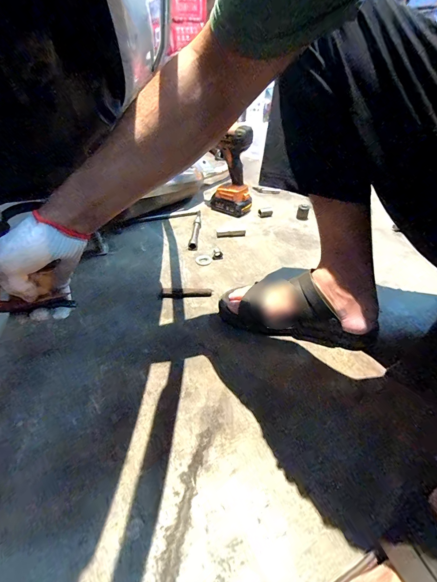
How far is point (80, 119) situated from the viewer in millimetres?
412

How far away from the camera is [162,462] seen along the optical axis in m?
0.360

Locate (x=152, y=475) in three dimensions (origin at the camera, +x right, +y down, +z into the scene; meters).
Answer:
(-0.077, 0.208, 0.350)

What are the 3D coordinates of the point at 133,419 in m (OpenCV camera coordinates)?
(-0.114, 0.167, 0.395)

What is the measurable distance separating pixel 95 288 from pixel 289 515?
483mm

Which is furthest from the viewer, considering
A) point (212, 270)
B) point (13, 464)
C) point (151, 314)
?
point (212, 270)

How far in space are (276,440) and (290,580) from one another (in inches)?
5.02

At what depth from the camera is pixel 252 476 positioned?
1.167ft

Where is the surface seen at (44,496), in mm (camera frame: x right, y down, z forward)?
(-193, 223, 333)

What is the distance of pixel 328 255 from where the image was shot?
454 mm

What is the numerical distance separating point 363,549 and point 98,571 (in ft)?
0.824

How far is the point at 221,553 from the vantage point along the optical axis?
1.019ft

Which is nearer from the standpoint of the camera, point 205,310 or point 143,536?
point 143,536

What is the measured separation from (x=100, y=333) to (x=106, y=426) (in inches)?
6.32

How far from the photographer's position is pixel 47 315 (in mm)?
356

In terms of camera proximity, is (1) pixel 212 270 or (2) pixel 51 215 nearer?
(2) pixel 51 215

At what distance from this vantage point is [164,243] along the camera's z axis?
0.726 metres

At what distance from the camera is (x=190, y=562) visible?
0.304m

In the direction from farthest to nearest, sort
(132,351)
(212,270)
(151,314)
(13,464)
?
(212,270), (151,314), (132,351), (13,464)

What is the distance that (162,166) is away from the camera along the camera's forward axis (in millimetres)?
309

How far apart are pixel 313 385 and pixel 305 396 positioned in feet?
0.074

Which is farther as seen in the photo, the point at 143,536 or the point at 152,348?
the point at 152,348

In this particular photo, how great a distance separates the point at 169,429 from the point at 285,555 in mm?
170
